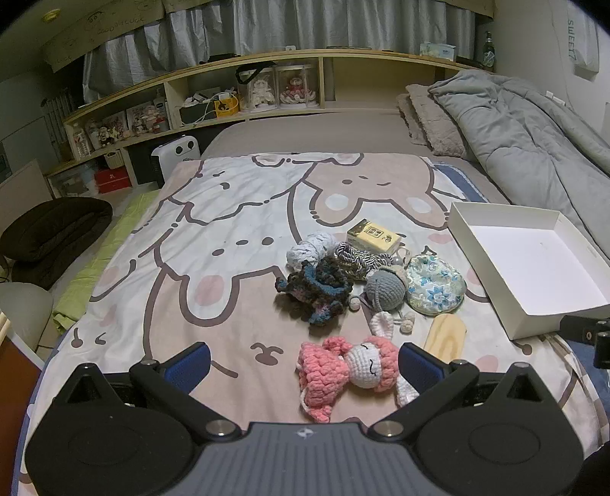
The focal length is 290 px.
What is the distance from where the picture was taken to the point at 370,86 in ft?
3.934

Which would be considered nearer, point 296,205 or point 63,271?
point 296,205

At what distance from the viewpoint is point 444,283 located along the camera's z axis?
0.342 meters

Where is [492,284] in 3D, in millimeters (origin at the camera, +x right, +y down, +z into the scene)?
(263, 10, 331)

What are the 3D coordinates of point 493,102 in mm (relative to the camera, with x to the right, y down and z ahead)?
(656, -605, 672)

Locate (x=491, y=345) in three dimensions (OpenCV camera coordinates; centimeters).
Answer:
(23.4, 8.5, 28.9)

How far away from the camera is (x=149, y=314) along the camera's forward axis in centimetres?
33.3

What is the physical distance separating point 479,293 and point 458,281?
56 mm

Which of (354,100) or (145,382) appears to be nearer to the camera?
(145,382)

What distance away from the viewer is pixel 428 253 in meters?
0.434

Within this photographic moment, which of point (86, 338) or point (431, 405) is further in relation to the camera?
point (86, 338)

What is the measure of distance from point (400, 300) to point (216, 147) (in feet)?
2.743

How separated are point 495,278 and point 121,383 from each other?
405mm

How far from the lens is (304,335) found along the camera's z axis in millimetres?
321

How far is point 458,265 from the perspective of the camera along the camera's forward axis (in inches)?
15.94

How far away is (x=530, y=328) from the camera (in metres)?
0.269

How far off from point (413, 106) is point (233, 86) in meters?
0.865

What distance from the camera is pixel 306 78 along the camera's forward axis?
104.1 cm

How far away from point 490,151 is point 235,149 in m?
0.797

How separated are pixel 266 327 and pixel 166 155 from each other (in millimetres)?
1053

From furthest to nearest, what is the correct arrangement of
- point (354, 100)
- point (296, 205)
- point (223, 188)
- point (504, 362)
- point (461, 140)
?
point (354, 100) → point (461, 140) → point (223, 188) → point (296, 205) → point (504, 362)

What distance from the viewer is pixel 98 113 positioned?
1.097 metres

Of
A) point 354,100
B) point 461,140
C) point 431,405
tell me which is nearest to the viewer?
point 431,405
